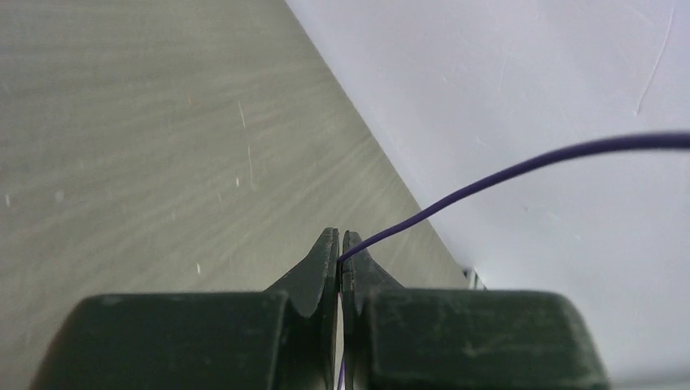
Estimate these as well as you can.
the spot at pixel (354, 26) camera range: 0.533 m
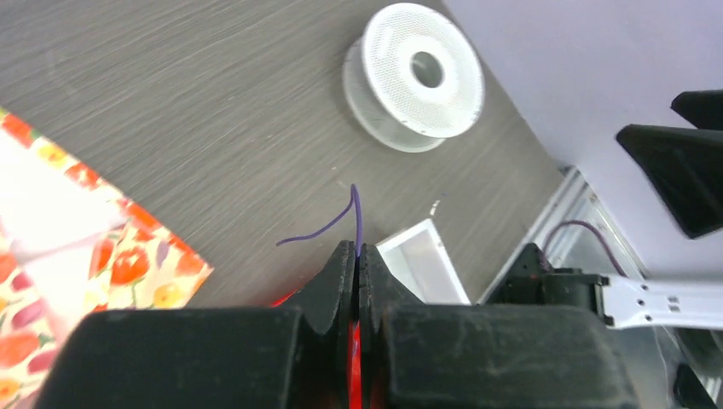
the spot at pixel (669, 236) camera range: 0.675 m
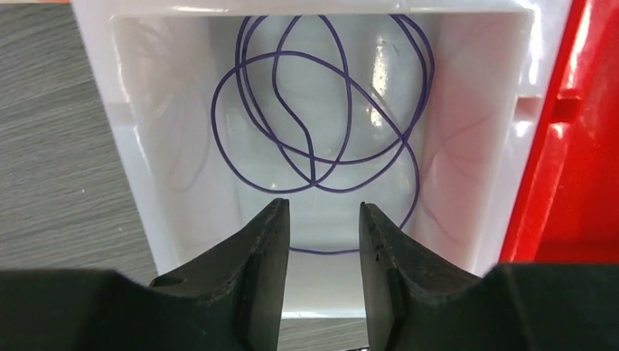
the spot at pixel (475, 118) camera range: 0.124 m
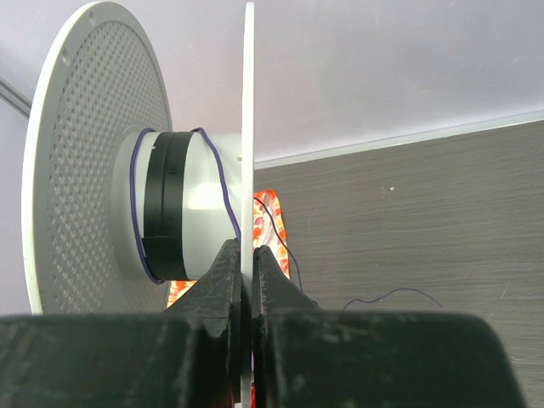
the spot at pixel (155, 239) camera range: 0.160 m
